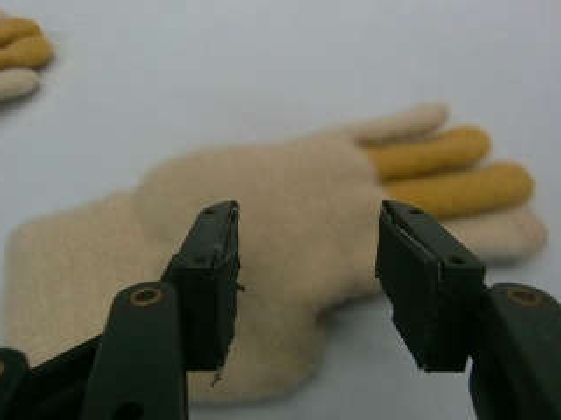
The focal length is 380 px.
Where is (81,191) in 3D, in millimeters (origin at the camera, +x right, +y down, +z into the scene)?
(-86, -8, 162)

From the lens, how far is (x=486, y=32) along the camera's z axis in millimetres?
222

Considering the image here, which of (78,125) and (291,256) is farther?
(78,125)

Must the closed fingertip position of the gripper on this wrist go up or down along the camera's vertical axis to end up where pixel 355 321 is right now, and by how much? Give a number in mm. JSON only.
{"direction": "down", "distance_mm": 34}

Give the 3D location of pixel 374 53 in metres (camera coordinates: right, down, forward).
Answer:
(0.052, -0.087, 0.211)

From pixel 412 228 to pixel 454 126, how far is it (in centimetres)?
11.9

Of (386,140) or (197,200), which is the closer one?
(197,200)

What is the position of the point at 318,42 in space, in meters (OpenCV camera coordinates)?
(0.021, -0.095, 0.215)

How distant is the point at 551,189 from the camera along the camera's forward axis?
0.562ft

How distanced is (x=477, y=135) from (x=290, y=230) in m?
0.098

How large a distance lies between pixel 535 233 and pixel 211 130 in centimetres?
14.6

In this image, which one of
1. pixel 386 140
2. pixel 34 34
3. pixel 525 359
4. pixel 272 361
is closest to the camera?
pixel 525 359

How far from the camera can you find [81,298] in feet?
0.399

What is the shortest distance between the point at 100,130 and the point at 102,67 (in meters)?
0.047

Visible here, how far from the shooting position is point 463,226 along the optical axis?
0.154 m

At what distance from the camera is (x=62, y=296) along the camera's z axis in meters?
0.123

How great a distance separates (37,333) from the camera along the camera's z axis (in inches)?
4.49

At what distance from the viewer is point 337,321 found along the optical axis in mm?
139

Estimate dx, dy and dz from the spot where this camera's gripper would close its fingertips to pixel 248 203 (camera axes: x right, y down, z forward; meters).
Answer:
(-0.020, -0.009, 0.034)

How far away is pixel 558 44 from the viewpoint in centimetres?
21.7

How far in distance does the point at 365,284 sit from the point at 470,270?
6.8 cm

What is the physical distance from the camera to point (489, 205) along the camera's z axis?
158 mm

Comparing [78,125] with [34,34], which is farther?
[34,34]

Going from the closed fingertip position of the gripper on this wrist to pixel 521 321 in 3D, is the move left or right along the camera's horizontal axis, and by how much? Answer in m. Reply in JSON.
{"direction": "right", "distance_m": 0.031}

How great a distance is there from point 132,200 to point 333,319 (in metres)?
0.093

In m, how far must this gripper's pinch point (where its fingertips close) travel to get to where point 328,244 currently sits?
0.027

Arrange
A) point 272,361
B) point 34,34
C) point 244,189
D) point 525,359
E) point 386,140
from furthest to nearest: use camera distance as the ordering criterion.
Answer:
point 34,34 → point 386,140 → point 244,189 → point 272,361 → point 525,359
